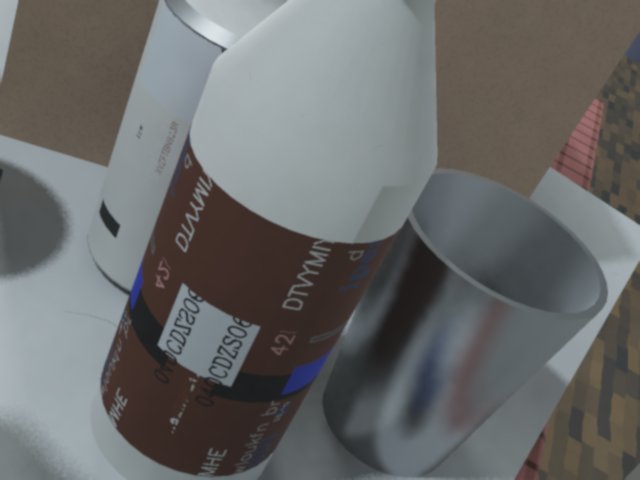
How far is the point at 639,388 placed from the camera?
6.738 ft

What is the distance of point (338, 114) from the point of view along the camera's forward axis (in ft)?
0.666

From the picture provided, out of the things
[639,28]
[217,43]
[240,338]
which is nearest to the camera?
[240,338]

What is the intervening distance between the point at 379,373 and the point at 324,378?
57 millimetres

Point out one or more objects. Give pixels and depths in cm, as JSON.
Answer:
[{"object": "cup", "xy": [453, 328], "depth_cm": 27.3}]

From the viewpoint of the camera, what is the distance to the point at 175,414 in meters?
0.256

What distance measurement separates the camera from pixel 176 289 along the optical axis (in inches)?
9.34

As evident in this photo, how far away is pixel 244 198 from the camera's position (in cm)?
21.4

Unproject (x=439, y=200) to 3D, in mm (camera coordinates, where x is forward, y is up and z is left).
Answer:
(323, 15, -46)

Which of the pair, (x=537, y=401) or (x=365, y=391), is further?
(x=537, y=401)

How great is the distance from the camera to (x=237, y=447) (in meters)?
0.266

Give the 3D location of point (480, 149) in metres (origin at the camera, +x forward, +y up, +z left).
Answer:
(0.414, 0.044, -0.079)

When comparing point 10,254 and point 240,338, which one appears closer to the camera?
point 240,338

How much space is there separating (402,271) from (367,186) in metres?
0.077

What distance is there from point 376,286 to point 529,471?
125mm

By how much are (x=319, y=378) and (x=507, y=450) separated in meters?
0.088

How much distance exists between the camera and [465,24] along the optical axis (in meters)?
0.375

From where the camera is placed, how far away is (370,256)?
23.1 cm
